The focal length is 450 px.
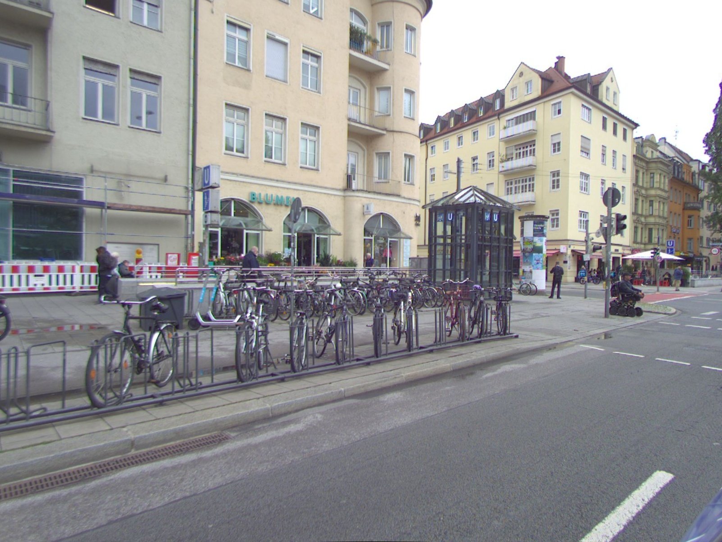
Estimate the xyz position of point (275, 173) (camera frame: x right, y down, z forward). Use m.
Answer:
(-4.15, -4.57, 21.92)

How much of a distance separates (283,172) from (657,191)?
51.3 m

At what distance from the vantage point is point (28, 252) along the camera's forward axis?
15875 mm

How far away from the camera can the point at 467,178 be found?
5371 cm

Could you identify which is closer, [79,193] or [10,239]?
[10,239]

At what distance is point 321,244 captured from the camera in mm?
24352

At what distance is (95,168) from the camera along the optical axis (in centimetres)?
1720

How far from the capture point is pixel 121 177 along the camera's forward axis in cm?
1761

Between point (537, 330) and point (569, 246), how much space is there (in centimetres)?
3500

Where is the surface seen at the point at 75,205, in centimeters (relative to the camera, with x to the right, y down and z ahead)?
(-1030, -227, 1654)

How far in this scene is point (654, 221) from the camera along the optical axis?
5376 cm

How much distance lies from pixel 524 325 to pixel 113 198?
15665 millimetres

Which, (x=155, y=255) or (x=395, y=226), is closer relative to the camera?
(x=155, y=255)

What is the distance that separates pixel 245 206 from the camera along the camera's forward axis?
21.7 meters

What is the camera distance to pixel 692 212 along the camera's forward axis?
6437cm

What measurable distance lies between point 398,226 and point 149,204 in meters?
13.6

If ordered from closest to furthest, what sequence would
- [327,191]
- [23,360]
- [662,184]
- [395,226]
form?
[23,360] < [327,191] < [395,226] < [662,184]

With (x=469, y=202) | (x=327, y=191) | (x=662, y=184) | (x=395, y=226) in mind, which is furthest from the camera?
(x=662, y=184)

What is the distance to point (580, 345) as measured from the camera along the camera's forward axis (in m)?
8.54

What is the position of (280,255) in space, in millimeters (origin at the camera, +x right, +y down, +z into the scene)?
(-3868, -715, 21669)

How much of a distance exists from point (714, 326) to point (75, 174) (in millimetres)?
21020

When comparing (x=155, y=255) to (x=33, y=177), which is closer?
(x=33, y=177)

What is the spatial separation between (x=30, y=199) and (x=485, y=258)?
1566 centimetres
